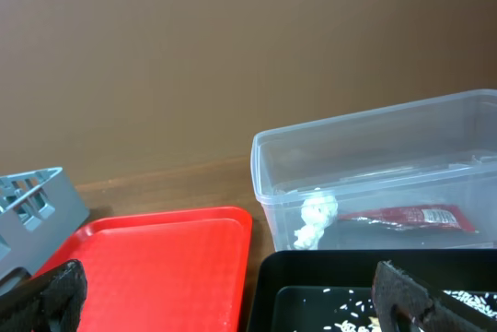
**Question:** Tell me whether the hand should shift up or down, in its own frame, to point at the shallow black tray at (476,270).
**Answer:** Down.

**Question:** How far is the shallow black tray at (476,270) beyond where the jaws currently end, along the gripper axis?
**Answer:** 0.124 meters.

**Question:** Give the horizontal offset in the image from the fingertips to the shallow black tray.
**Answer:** 0.212 meters to the right.

